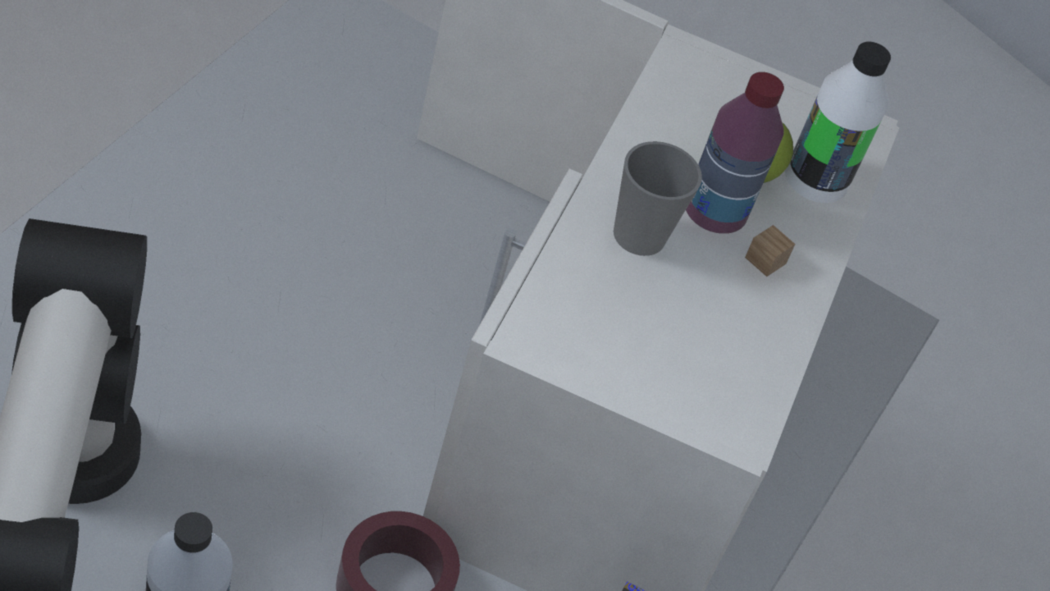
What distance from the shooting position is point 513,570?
5.377ft

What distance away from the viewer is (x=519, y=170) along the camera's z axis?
1.960 metres

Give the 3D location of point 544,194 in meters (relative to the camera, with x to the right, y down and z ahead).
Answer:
(0.021, -0.111, 1.969)

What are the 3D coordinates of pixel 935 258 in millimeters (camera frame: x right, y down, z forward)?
(722, -64, 3142)

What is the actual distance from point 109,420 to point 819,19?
227.2cm

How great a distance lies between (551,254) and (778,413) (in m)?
0.235

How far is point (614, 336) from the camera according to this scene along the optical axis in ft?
4.863

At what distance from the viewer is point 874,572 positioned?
2.686m

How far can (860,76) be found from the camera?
1539 mm

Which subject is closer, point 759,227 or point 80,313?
point 80,313

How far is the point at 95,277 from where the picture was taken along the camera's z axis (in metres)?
1.451

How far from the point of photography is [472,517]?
5.270ft

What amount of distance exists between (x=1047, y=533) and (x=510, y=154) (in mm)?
1299

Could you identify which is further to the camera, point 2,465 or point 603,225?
point 603,225

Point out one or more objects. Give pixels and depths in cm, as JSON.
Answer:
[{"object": "cup", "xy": [649, 211], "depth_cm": 149.5}, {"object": "bottle", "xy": [738, 156], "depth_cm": 151.1}]

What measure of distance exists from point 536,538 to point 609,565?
7.0cm

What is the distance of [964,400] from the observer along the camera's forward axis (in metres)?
2.943

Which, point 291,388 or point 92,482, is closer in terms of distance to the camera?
point 92,482
